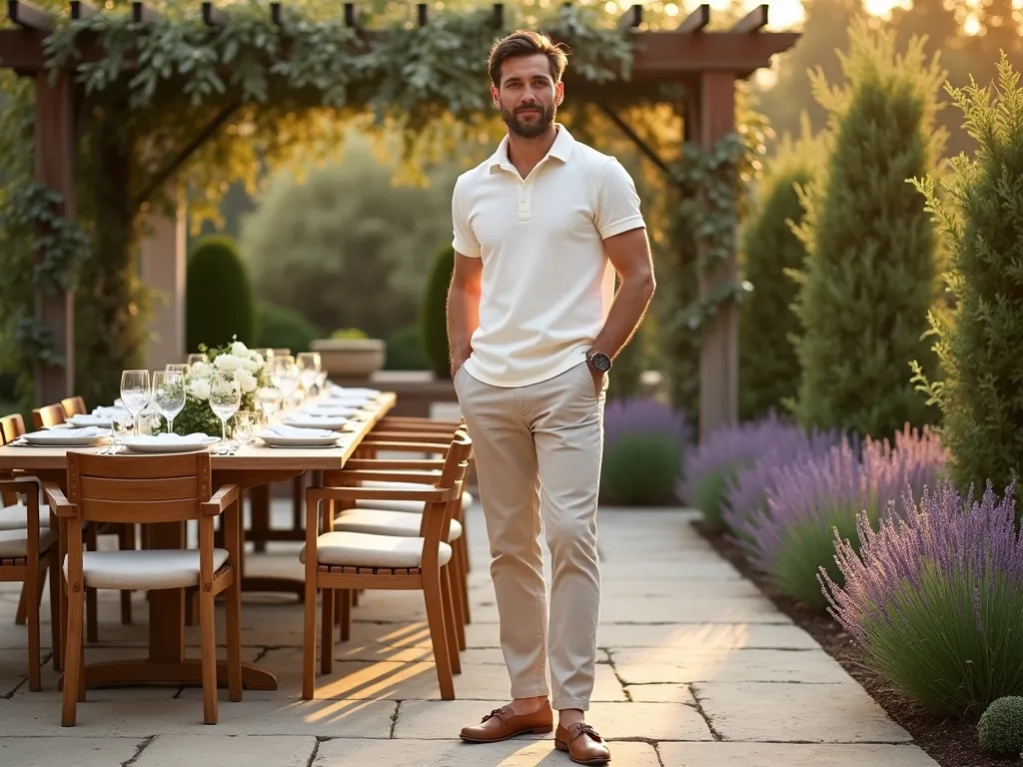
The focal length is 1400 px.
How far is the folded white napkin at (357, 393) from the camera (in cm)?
695.3
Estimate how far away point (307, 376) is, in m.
6.547
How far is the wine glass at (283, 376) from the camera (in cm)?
617.6
